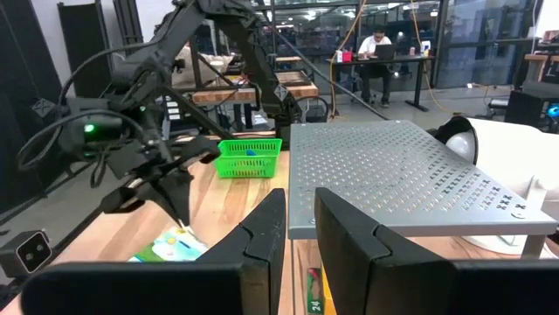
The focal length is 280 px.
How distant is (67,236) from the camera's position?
18.38 inches

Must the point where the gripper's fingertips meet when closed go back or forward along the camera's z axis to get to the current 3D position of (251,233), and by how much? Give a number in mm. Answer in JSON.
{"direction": "back", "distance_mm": 39}

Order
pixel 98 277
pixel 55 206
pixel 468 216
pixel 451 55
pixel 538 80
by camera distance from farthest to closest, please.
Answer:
pixel 451 55
pixel 538 80
pixel 55 206
pixel 468 216
pixel 98 277

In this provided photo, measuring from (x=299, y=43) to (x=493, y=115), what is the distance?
8.390ft

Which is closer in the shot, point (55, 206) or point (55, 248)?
point (55, 248)

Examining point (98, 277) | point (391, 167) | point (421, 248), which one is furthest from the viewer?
point (391, 167)

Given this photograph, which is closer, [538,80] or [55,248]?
[55,248]

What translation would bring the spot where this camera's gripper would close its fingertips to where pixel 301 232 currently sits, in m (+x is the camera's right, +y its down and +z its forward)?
(0.009, 0.044, 0.130)

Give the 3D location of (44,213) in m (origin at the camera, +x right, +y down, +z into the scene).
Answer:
(-1.826, 0.430, 2.201)

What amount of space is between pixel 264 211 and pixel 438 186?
0.266 m

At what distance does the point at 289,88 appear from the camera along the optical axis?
67.89 inches

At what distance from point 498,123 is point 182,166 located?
0.435 meters

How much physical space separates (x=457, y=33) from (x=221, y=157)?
170.95 inches

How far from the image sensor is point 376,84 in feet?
13.550

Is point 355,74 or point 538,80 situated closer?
point 538,80

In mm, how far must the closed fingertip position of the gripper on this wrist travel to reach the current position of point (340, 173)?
229

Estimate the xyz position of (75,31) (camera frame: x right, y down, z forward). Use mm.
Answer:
(-2098, -1302, 2922)

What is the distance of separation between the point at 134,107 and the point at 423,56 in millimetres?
4086

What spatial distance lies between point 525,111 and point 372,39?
1.811 m

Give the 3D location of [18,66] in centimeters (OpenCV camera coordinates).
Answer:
(-216.9, -76.6, 236.4)

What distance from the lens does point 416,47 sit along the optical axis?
3.813 m

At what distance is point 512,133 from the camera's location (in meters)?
0.350

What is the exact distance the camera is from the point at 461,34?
375.2 cm

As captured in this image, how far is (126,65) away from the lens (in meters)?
0.419

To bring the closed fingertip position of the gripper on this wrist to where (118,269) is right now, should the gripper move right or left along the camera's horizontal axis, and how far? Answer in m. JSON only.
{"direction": "left", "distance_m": 0.030}

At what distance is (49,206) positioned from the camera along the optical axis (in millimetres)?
2284

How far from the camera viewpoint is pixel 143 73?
417mm
